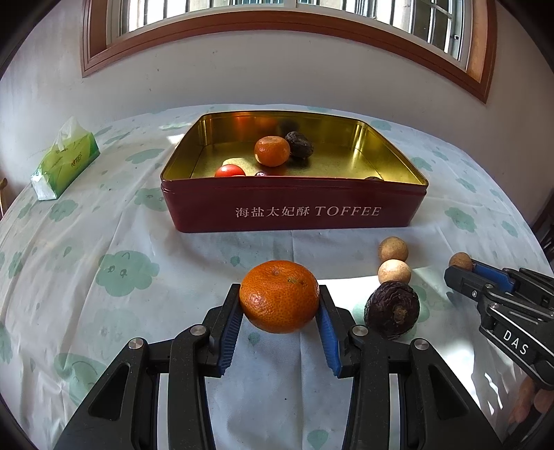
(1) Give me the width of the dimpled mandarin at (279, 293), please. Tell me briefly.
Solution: It measures about 3.9 centimeters.
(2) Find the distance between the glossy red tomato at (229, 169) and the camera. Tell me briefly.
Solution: That's 18.8 centimeters.
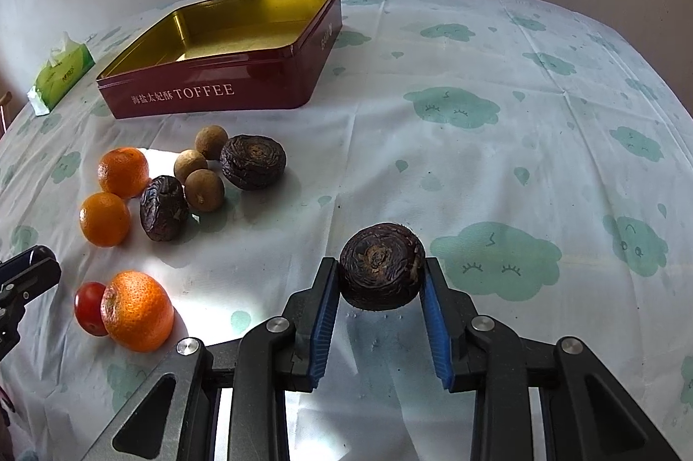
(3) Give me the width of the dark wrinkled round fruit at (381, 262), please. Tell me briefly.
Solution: It measures about 3.2 centimeters.
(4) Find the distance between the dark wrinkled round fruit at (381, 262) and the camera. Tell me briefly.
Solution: That's 11.2 centimeters.
